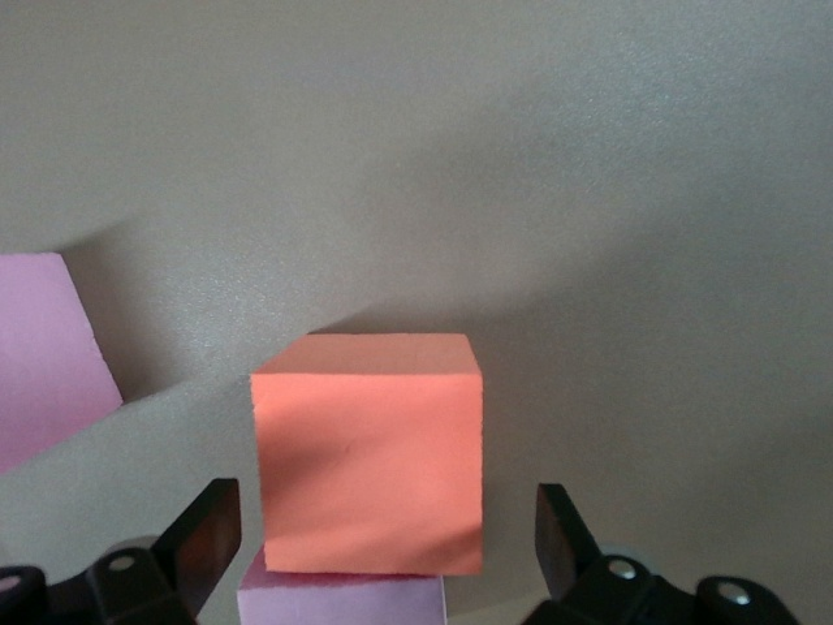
- After a pan to centre the pink block at x=59, y=389 that stops halfway, on which side of centre does the pink block at x=59, y=389 remain, right or left?
[a] left [b] right
- a
- If the robot grabbed the pink block at x=59, y=389 when it meant to grab the orange block at x=368, y=419, did it err to the right or left?
[a] right [b] left
- b
